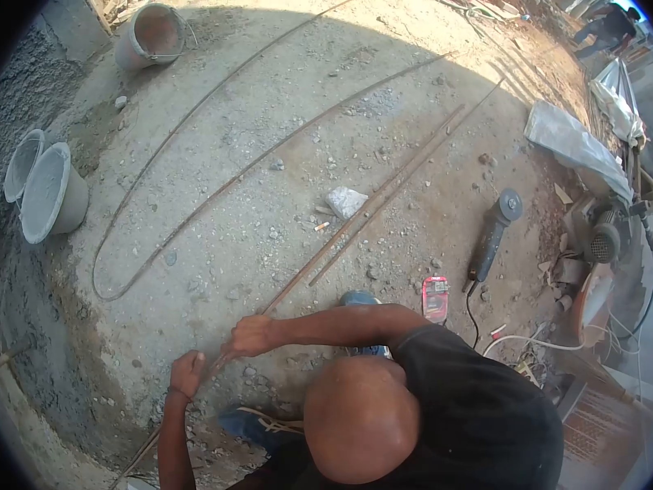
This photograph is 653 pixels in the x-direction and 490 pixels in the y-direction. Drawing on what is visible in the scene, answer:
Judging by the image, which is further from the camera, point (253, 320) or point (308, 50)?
point (308, 50)

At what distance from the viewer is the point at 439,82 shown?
2.183 ft

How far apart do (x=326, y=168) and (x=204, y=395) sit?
0.683 m

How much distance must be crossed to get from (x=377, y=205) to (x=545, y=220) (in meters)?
0.664

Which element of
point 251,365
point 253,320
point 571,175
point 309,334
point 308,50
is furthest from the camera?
point 571,175

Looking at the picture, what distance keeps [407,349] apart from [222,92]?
727mm

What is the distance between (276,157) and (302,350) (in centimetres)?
46.6

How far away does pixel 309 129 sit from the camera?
0.600 metres

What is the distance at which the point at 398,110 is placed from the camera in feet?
2.100

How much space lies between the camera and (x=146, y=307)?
0.473 metres

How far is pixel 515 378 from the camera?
15.2 cm

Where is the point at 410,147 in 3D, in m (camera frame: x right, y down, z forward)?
(0.229, -0.272, 0.632)

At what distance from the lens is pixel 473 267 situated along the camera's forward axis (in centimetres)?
60.6

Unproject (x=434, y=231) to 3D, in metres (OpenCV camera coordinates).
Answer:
(0.290, -0.037, 0.634)

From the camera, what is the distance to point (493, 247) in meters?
0.578

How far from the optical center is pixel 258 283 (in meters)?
0.551

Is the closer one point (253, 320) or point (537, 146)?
point (253, 320)

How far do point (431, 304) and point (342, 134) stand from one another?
510 millimetres

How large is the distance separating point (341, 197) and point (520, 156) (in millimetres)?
745

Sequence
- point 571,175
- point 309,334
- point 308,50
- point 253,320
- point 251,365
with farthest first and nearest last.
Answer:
point 571,175 → point 308,50 → point 251,365 → point 253,320 → point 309,334

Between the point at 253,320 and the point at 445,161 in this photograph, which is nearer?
the point at 253,320

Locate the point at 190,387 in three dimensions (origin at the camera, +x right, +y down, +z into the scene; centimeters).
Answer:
(-27.2, 27.4, 38.0)

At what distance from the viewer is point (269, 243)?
22.29 inches
